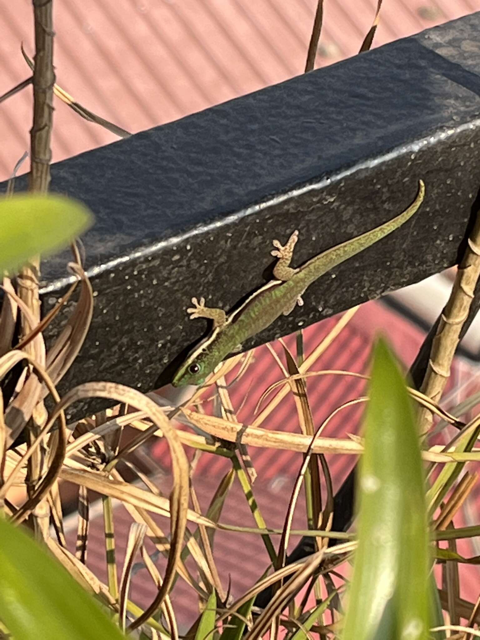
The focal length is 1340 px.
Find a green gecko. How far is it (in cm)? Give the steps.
Pixel: (272, 299)
Opposite edges: (172, 381), (423, 187)
Size in pixels = sqrt((423 - 172)^2 + (381 - 187)^2) = 317 px
Actual size ≈ 11.0 cm
Distance = focal length * actual size / size in pixels = 1340 * 11.0 / 317 = 46.5 cm
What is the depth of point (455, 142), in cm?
47.5
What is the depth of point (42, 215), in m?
0.258
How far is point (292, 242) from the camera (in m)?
0.456
